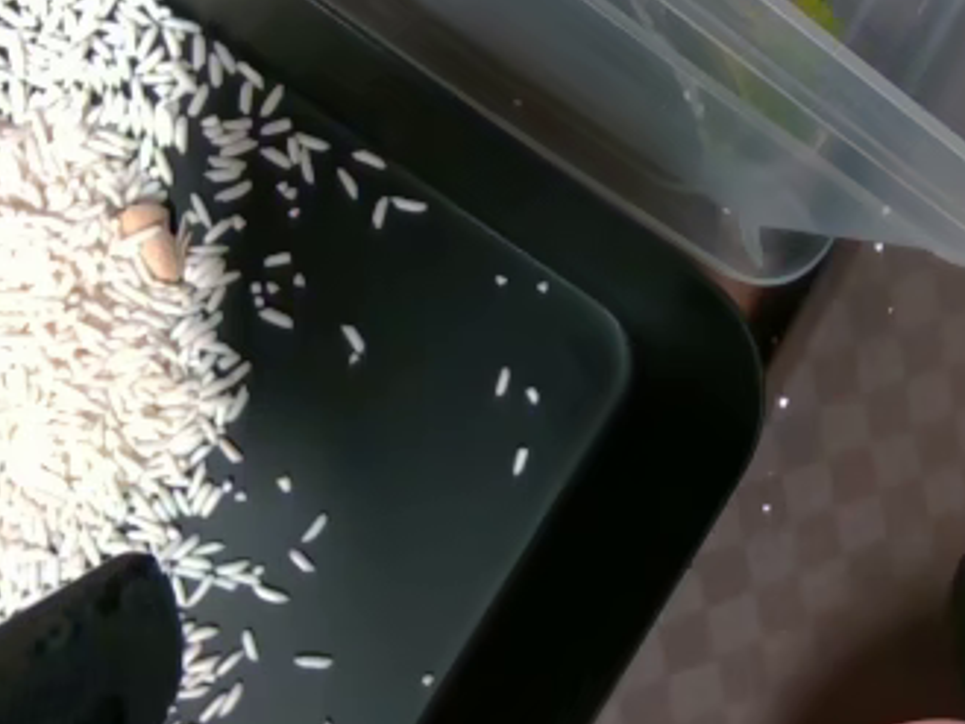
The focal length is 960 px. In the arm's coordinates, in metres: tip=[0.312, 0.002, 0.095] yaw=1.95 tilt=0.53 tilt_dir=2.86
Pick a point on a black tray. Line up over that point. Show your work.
Black tray: pixel (494, 367)
Spot straight below the gripper: (382, 408)
Error right in the picture ≈ 0.023 m
Error up in the picture ≈ 0.007 m
Picture right, in the arm's axes = (cos(yaw), sin(yaw)) = (cos(1.95), sin(1.95)) = (-0.370, 0.929)
Picture up, in the arm's axes = (-sin(yaw), cos(yaw)) = (-0.929, -0.370)
Move = error right × picture right + error up × picture up = 0.023 × (-0.370, 0.929) + 0.007 × (-0.929, -0.370) = (-0.015, 0.019) m
Target = tip + move = (0.312, 0.002) + (-0.015, 0.019) = (0.297, 0.021) m
Distance to move = √((-0.015)² + 0.019²) = 0.024 m
Already lined up (within 0.02 m)? 0.024 ≥ 0.02, so no
